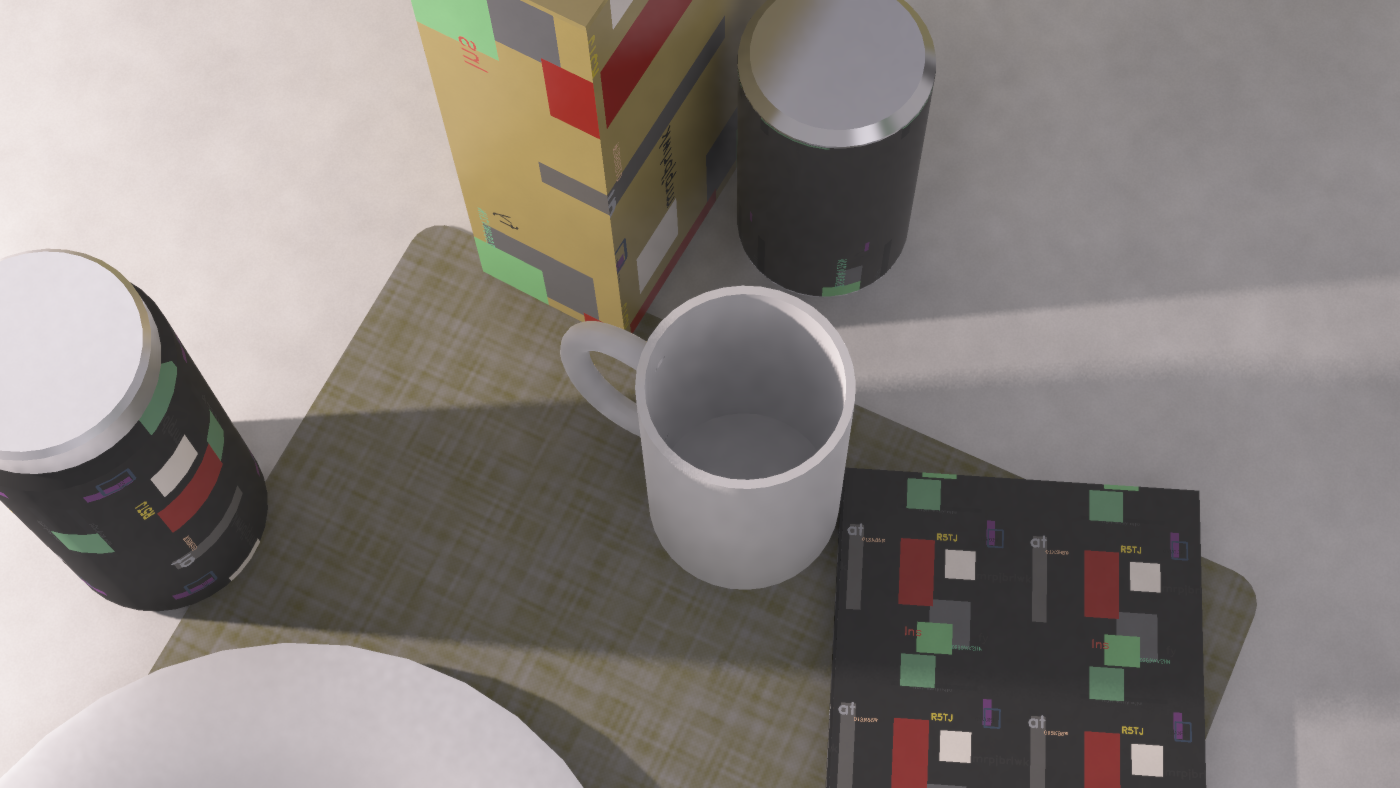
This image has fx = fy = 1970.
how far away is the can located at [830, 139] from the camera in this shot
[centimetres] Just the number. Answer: 64.1
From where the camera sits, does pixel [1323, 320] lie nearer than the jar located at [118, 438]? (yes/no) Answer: No.
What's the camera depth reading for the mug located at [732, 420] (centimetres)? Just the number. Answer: 72.6
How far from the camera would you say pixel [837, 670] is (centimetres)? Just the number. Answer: 68.3
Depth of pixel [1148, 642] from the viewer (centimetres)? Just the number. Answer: 68.5
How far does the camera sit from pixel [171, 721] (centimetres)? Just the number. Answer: 67.8
